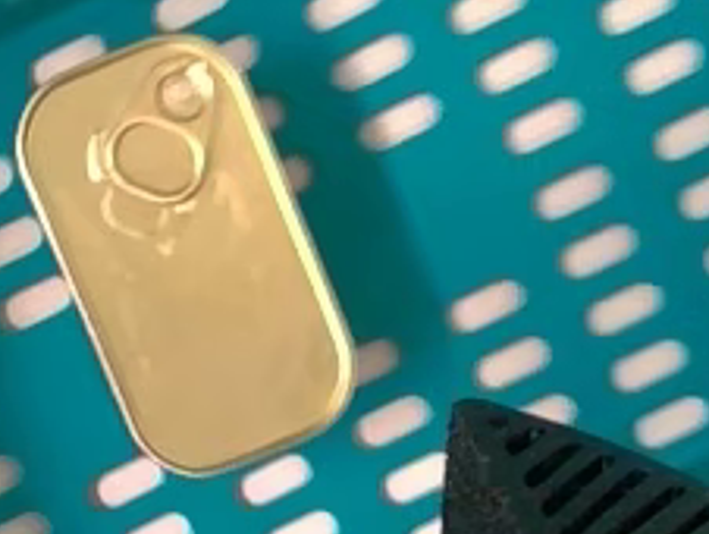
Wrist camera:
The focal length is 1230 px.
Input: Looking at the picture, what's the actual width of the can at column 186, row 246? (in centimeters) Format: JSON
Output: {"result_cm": 5.7}
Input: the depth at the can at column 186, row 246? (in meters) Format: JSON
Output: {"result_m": 0.289}
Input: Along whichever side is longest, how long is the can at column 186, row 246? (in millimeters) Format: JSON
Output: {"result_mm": 101}
